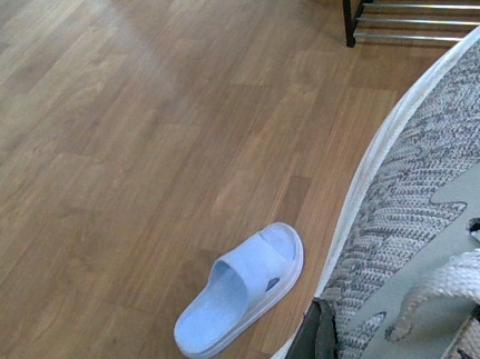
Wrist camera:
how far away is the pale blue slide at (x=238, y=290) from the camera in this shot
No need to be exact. 62 centimetres
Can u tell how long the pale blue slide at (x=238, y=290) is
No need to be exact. 23 centimetres
